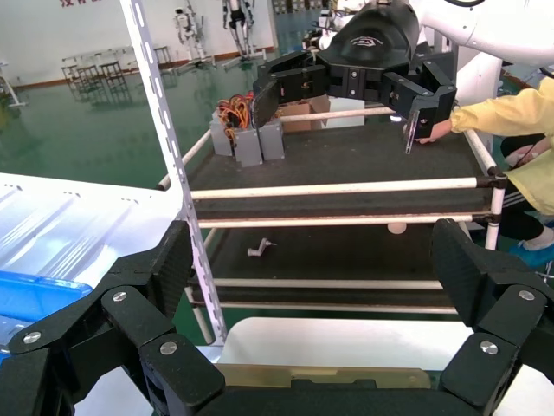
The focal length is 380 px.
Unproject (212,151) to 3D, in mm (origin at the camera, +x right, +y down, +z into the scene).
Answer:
(-290, -256, 1715)

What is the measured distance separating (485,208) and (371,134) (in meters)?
0.673

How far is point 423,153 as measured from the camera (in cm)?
138.8

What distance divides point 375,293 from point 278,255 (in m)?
0.462

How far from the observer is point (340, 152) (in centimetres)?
155.9

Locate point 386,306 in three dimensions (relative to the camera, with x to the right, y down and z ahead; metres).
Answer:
(0.392, 0.351, 1.328)

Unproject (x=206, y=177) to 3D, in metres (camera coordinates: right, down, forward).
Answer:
(-0.276, -0.121, 1.494)

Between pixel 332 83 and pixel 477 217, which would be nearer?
pixel 332 83

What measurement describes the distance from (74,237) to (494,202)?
1.113 meters

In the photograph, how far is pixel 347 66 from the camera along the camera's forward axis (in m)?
0.302

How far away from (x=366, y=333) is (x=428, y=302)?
665mm

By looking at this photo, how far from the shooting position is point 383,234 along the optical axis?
5.604ft

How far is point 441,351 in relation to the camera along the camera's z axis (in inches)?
29.20

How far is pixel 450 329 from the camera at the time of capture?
79.0 centimetres

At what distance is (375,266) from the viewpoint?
1507 millimetres

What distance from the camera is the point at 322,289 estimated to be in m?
1.409

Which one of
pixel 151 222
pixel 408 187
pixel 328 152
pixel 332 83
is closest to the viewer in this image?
pixel 332 83

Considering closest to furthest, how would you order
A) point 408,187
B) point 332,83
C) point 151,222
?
point 332,83 → point 151,222 → point 408,187

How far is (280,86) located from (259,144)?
130.7cm

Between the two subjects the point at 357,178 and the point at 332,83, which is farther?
the point at 357,178

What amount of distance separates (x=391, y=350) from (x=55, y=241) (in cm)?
64.8

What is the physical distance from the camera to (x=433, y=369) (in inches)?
27.86

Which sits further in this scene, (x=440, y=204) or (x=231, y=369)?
(x=440, y=204)
